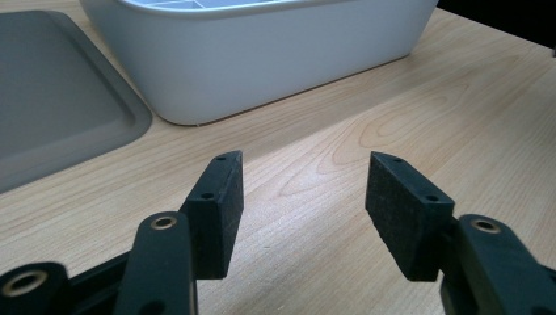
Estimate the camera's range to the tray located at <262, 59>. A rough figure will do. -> It's roughly 18 cm from the lens.
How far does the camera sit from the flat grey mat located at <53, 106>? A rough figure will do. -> 19 cm, roughly.
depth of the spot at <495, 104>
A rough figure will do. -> About 27 cm from the camera.
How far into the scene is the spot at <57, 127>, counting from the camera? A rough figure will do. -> Roughly 18 cm.
